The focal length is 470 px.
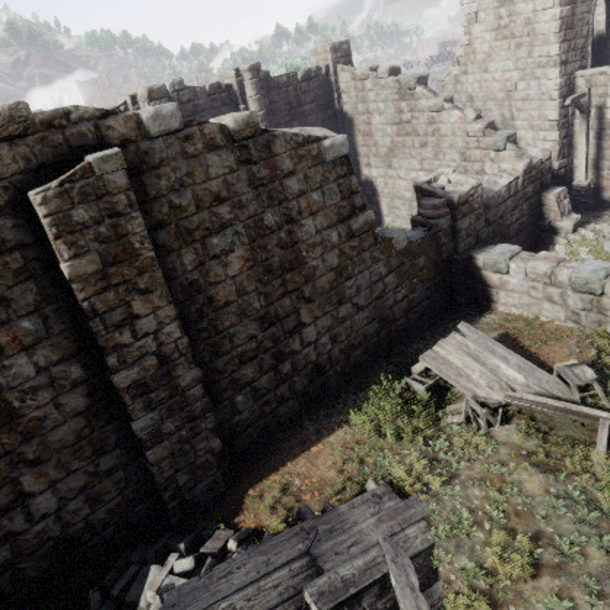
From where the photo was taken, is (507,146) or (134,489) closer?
(134,489)

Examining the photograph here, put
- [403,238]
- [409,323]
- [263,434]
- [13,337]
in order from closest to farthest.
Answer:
[13,337], [263,434], [403,238], [409,323]

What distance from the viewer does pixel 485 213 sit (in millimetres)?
13910

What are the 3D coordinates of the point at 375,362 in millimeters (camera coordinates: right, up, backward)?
(1848, -1433, -12406)

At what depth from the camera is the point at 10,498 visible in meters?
7.58

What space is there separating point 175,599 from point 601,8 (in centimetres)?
2641

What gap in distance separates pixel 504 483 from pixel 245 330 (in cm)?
532

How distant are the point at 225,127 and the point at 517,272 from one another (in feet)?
27.6

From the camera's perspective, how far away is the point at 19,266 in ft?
21.8

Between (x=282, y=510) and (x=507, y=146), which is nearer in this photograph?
(x=282, y=510)

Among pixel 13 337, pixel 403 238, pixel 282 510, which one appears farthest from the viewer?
pixel 403 238

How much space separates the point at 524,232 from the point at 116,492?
46.4 ft

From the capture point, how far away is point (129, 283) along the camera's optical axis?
7.30m

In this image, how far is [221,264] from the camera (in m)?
8.70

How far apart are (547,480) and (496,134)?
12210 mm

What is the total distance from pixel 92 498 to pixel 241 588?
3.52 meters

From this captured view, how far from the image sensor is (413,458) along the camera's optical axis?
9058mm

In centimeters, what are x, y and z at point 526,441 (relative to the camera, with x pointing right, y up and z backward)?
(408, -246, -893)

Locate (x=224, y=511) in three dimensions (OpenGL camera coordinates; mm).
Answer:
(-1527, -3829, -9279)

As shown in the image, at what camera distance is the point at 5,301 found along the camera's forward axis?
666 cm

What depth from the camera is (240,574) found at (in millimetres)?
6517

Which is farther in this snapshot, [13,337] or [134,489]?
[134,489]

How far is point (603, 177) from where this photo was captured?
18860 mm
